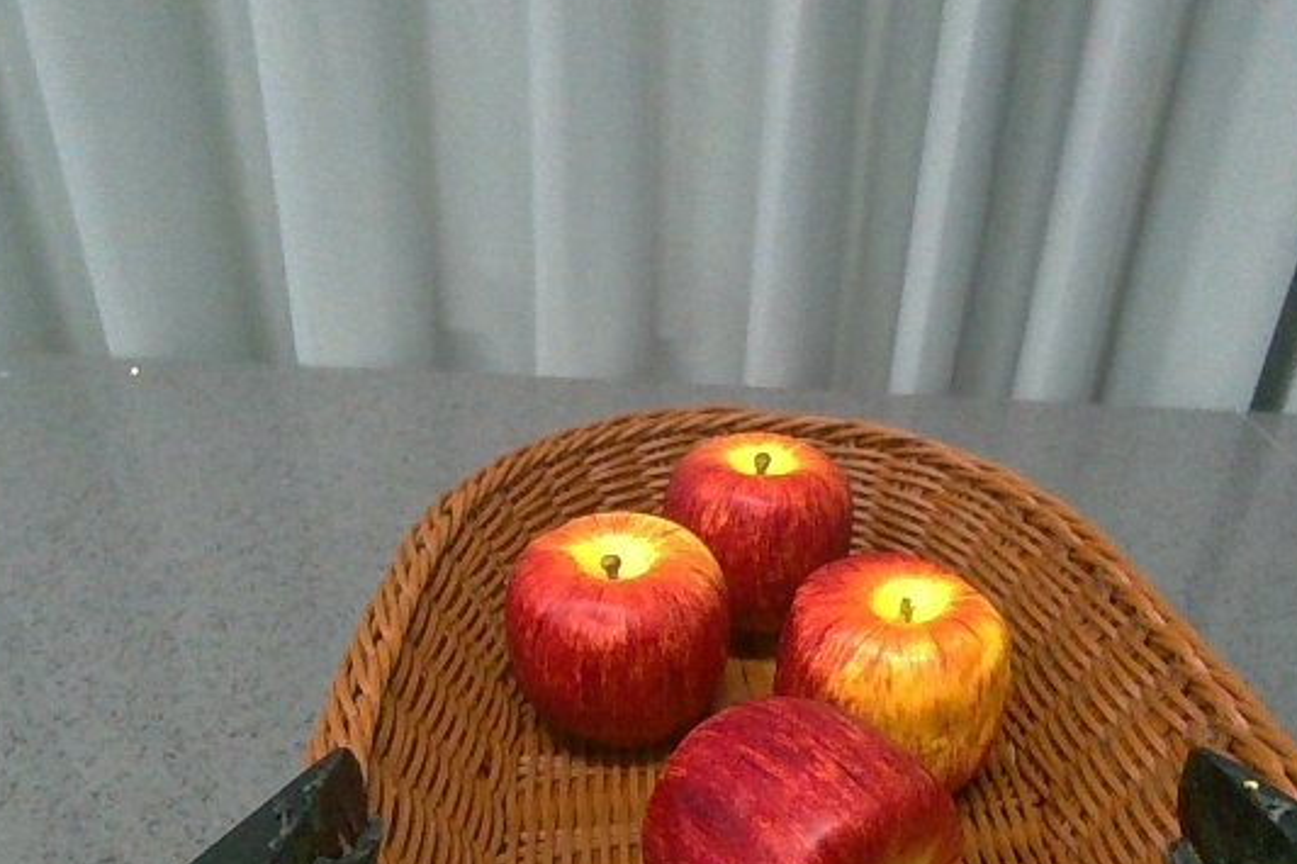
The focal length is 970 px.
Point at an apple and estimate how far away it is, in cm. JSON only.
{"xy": [894, 641], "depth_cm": 26.0}
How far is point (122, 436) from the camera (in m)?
0.550
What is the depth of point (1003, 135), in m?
0.593
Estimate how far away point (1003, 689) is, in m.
0.272
